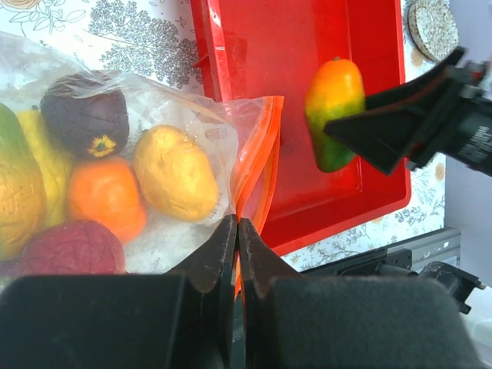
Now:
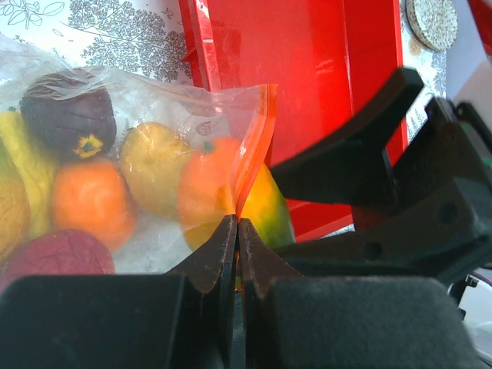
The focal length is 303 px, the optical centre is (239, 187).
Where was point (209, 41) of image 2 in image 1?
[221, 49]
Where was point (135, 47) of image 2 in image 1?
[150, 53]
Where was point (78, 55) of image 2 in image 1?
[96, 59]
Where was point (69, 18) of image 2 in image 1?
[89, 24]
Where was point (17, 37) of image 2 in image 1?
[41, 41]
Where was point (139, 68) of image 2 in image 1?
[153, 72]
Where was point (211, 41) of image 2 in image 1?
[223, 48]
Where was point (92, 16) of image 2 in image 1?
[111, 23]
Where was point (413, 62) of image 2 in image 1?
[415, 73]
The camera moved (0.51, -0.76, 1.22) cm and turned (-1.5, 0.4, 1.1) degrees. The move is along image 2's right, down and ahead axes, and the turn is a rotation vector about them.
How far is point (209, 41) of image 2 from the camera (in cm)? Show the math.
Match in image 1: (221, 49)
Lens distortion: small
With the camera's turn undone = (221, 49) rotated by (1.5, -0.4, -1.1) degrees = (216, 40)
Parallax in x = 216 - 209 = 7 px, too small to triangulate
Depth: about 26.2 cm
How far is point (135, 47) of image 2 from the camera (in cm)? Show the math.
Match in image 1: (150, 53)
Lens distortion: small
With the camera's turn undone = (150, 53) rotated by (1.5, -0.4, -1.1) degrees = (144, 45)
Parallax in x = 144 - 135 = 9 px, too small to triangulate
Depth: about 30.4 cm
